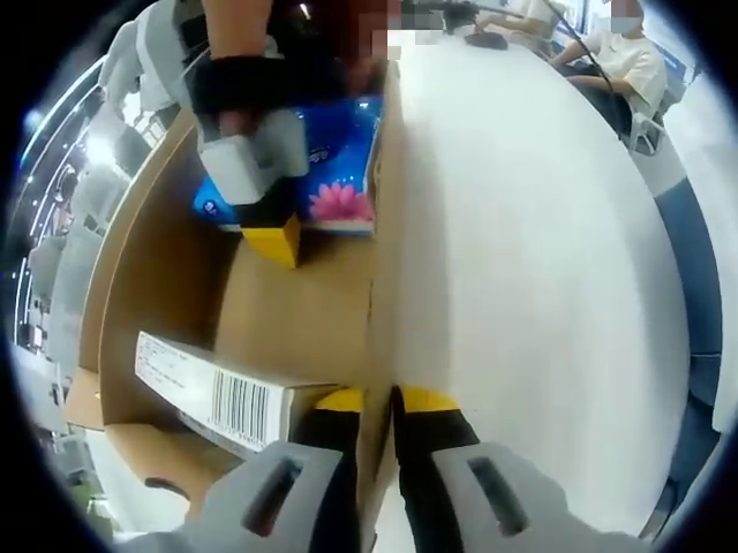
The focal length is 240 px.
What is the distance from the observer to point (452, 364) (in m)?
0.12

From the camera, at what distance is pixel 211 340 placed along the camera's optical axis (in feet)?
0.48

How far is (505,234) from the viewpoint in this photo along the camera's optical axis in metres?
0.14

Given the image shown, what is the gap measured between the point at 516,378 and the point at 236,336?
180 mm

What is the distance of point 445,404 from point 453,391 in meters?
0.04

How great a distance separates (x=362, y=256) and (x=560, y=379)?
0.484 feet

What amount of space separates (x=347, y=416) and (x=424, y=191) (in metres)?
0.15

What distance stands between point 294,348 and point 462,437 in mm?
111

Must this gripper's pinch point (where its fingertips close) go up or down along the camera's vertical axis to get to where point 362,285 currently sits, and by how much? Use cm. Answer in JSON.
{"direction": "up", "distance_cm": 4.8}

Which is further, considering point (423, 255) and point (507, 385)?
point (423, 255)

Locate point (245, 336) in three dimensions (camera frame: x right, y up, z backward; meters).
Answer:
(-0.093, -0.038, -0.145)

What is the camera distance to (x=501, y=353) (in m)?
0.12

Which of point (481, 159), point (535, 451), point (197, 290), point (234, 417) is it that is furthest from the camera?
point (481, 159)

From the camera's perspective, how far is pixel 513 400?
0.11 meters

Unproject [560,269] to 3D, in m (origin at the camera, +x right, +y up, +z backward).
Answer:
(0.118, 0.008, -0.129)

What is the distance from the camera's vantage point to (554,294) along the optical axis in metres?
0.12

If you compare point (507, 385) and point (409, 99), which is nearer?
point (507, 385)

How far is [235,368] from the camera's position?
3.59 inches

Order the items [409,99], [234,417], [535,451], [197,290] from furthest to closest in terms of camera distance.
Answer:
[409,99]
[197,290]
[535,451]
[234,417]

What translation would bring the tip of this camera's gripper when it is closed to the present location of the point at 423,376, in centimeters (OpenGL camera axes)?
(2.5, -0.1, 0.0)

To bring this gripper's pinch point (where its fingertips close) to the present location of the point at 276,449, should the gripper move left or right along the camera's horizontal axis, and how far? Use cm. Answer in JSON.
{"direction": "left", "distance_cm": 3.0}

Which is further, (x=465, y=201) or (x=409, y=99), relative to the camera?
(x=409, y=99)

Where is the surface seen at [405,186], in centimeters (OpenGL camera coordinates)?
(1.7, 7.0, -17.1)

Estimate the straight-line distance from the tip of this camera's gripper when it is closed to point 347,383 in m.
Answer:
0.02

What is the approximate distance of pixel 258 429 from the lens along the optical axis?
6.5 centimetres

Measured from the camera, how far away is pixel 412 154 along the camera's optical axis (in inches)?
7.18
